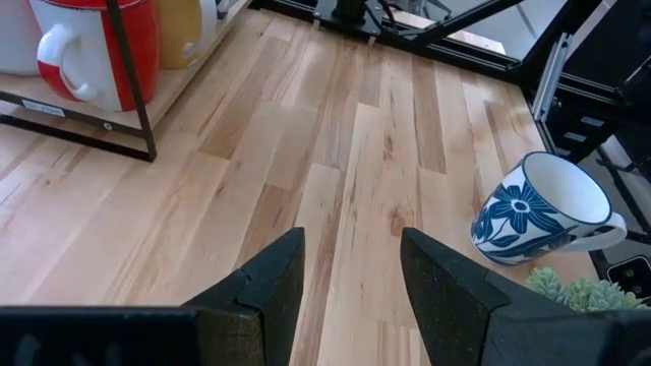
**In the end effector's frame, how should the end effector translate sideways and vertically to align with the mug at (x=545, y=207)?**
0.177 metres to the right, then 0.059 metres down

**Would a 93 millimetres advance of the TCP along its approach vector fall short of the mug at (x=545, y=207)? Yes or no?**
yes

